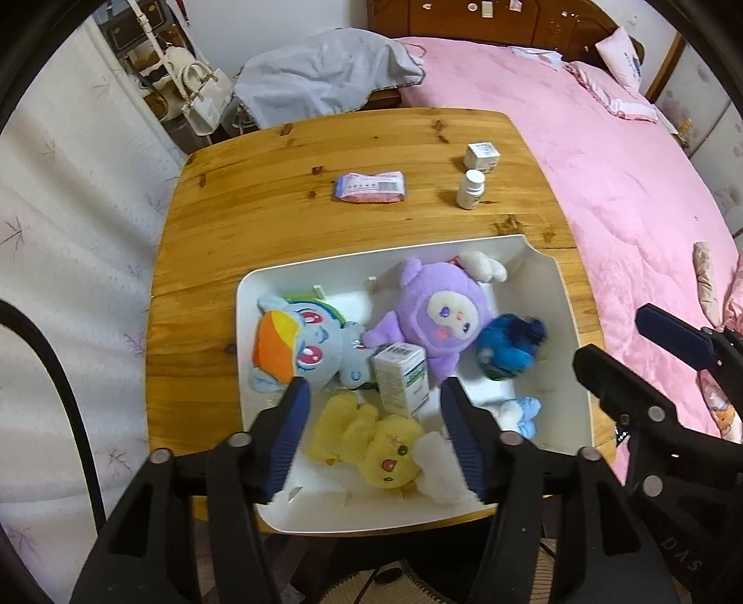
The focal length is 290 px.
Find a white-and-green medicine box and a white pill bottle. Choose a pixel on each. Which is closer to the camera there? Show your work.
White-and-green medicine box: at (402, 379), depth ≈ 24.0 cm
White pill bottle: at (472, 189), depth ≈ 31.7 cm
Comparison: 24.0 < 31.7
Answer: white-and-green medicine box
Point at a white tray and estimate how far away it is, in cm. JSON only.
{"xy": [562, 298], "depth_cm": 23.3}
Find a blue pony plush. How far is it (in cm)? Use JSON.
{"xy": [302, 349], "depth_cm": 24.1}
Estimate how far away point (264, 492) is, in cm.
6.3
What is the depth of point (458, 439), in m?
0.091
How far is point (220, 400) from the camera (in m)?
0.299
